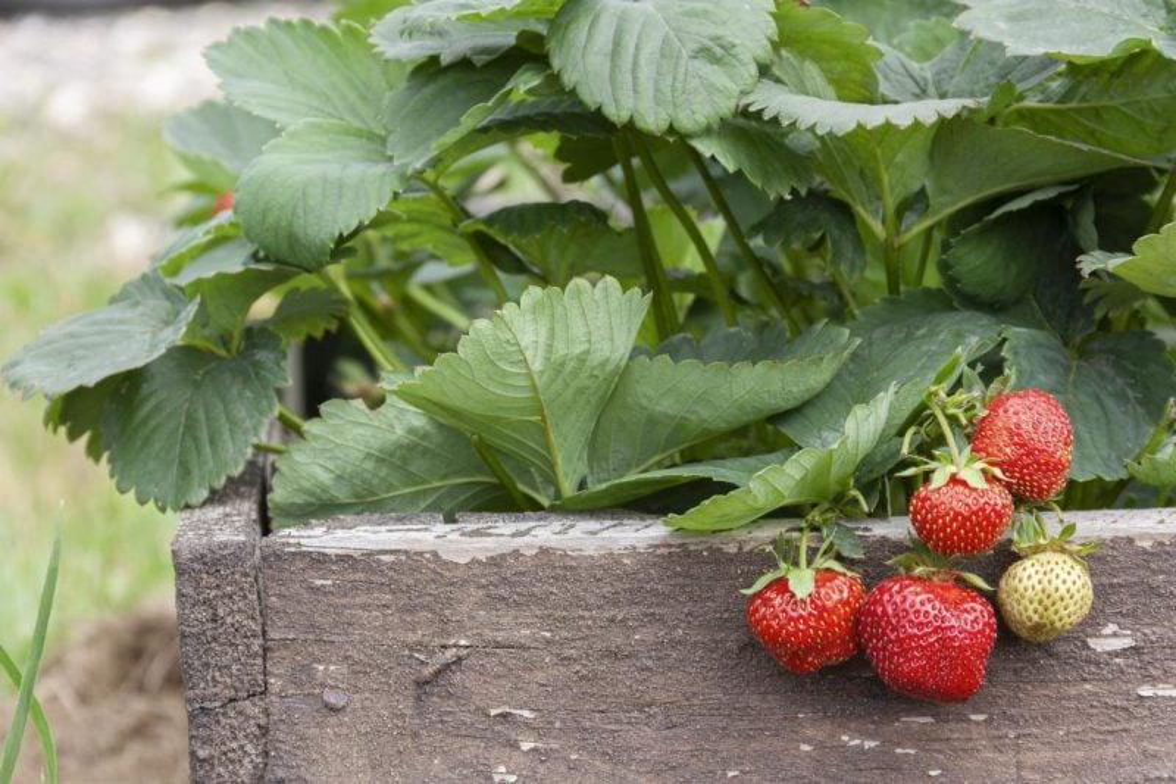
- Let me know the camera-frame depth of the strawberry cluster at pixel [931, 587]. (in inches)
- About 24.7 in from the camera.
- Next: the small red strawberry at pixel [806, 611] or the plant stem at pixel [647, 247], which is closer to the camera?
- The small red strawberry, it seems.
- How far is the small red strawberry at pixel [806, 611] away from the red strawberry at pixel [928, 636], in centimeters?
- I'd say 3.2 cm.
